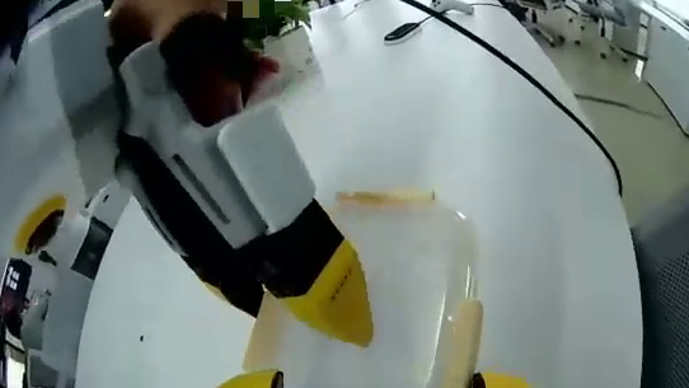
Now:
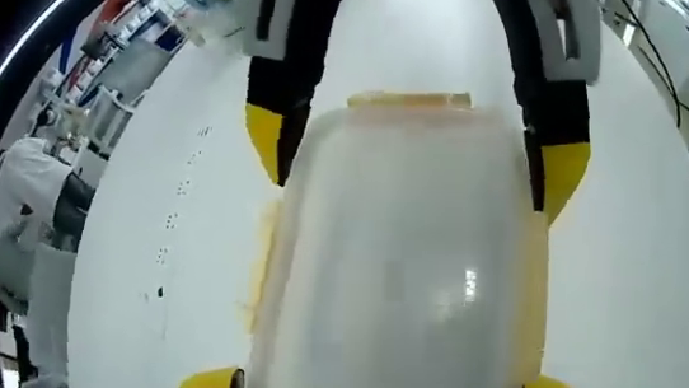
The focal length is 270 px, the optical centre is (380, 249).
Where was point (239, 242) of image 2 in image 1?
[184, 316]
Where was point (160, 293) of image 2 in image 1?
[144, 337]
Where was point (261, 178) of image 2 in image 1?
hidden
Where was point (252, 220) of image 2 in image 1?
[192, 303]
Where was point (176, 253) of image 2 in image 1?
[154, 312]
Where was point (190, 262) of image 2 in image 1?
[160, 322]
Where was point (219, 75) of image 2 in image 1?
hidden
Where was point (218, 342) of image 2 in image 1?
[169, 378]
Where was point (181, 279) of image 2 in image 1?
[155, 331]
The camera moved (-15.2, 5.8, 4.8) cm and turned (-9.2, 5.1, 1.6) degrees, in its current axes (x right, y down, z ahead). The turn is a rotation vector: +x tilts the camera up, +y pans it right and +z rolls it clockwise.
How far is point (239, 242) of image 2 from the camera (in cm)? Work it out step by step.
Same point in image 1: (184, 316)
Lens distortion: too large to triangulate
Depth by eye ≈ 21.4 cm
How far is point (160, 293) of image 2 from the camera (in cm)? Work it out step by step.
Same point in image 1: (144, 337)
Lens distortion: too large to triangulate
Depth by eye ≈ 22.7 cm
